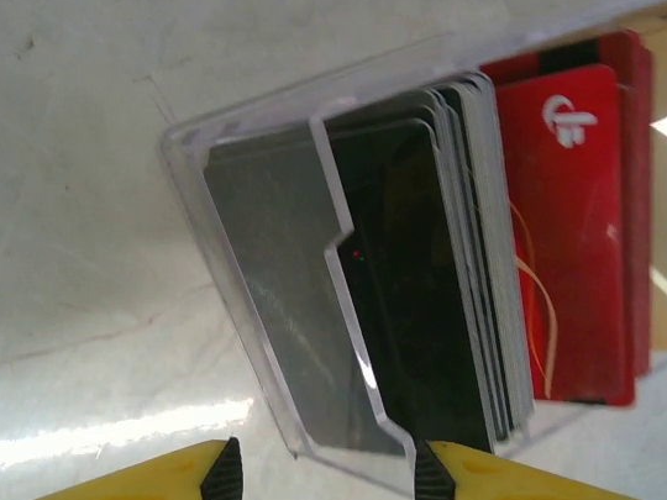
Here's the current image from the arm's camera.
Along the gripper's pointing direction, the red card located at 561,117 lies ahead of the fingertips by 3.7 cm.
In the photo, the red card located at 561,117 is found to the right of the gripper.
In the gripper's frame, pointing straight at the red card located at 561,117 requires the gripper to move up.
